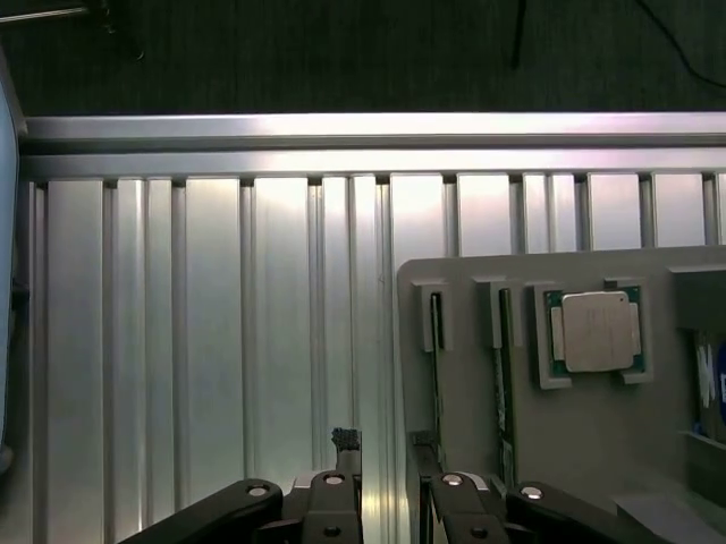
<question>Range to the spot at pixel (x=661, y=173)? Measure in centimetres. Roughly is fine.</question>
<answer>The spot at pixel (x=661, y=173) sits about 27 centimeters away.</answer>
<question>What's the distance to the spot at pixel (x=635, y=490) from the camera position? Measure in centimetres. Roughly is fine.</question>
<answer>It's about 25 centimeters away.</answer>
<question>Report the depth value at the spot at pixel (x=402, y=388). Measure in centimetres. Roughly is fine.</question>
<answer>Somewhere near 26 centimeters.</answer>
<question>In this photo, does the spot at pixel (x=611, y=66) lie less than 89 centimeters from the point the shot was taken from?</question>
<answer>No.</answer>
